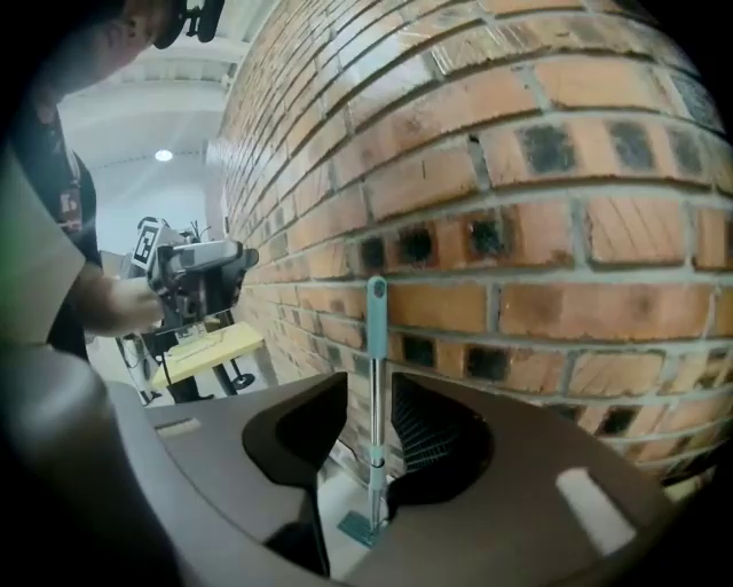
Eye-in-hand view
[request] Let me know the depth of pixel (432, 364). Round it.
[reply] 8 in
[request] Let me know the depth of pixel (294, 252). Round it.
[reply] 13 in
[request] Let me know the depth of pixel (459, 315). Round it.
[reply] 6 in
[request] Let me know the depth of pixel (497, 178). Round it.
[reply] 4 in
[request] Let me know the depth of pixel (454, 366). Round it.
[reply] 7 in
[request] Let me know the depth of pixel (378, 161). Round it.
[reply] 7 in
